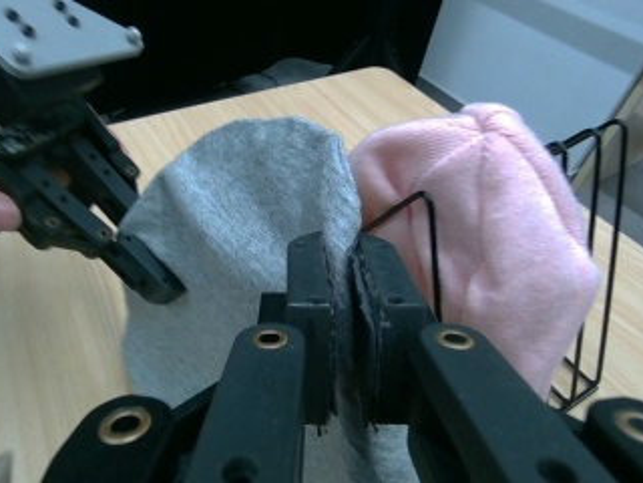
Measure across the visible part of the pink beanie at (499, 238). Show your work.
Physical size ≈ 11.8 cm
Edge pixels: (404, 124), (577, 332)
Size in pixels = sqrt((577 - 404)^2 + (332 - 124)^2) = 271 px
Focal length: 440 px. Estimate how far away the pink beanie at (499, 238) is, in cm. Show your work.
Depth = focal length * physical size / size in pixels = 440 * 11.8 / 271 = 19.2 cm
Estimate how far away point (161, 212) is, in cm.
20.2
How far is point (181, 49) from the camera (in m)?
1.47
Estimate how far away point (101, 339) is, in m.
0.33
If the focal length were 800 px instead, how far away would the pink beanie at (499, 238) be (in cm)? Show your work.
Depth = focal length * physical size / size in pixels = 800 * 11.8 / 271 = 34.8 cm
